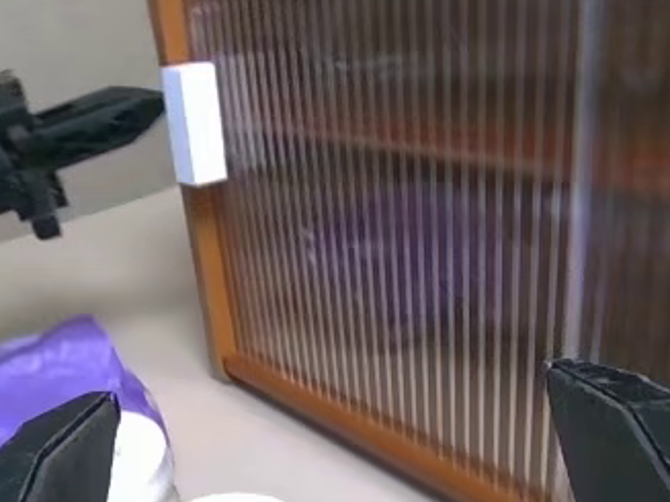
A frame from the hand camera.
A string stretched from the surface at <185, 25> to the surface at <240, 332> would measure 17 cm.
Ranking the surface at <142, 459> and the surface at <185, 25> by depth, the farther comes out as the surface at <185, 25>.
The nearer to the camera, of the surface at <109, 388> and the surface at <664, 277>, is the surface at <664, 277>.
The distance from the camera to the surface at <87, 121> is 41 cm.
